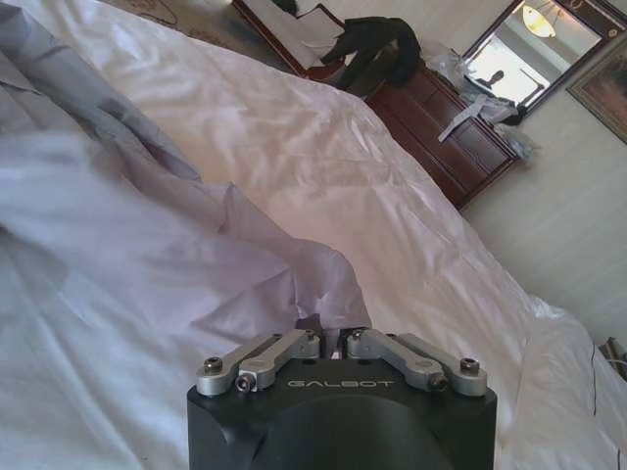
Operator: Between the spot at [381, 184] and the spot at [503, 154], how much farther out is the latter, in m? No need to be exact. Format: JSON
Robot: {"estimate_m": 1.6}
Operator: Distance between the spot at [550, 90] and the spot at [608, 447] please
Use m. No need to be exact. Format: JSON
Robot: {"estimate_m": 2.9}
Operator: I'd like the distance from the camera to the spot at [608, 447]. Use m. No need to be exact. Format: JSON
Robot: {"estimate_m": 0.7}
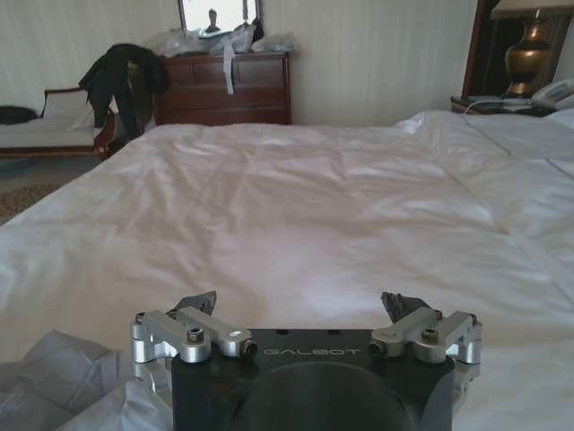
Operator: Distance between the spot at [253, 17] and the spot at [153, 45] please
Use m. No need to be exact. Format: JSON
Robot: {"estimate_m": 0.9}
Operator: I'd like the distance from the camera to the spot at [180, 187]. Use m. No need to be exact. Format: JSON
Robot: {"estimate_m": 0.9}
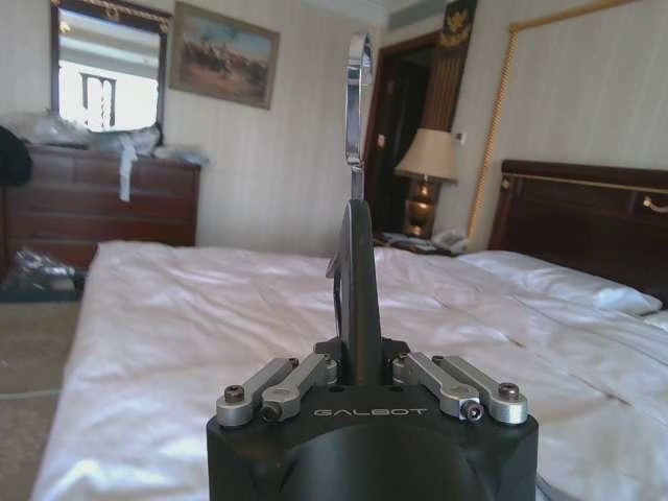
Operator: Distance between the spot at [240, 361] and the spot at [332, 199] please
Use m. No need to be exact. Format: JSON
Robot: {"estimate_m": 3.3}
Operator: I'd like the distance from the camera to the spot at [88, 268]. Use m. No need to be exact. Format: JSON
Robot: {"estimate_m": 2.7}
